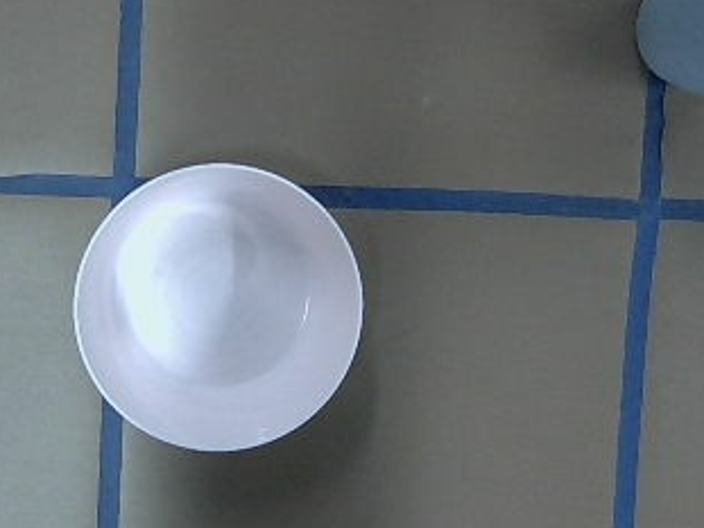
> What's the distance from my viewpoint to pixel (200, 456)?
Approximately 483 millimeters.
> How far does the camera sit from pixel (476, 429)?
Approximately 502 millimeters.
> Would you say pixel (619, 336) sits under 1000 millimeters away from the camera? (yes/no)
Yes.
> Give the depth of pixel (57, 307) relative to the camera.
Approximately 465 millimeters.
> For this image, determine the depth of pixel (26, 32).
Approximately 450 millimeters.
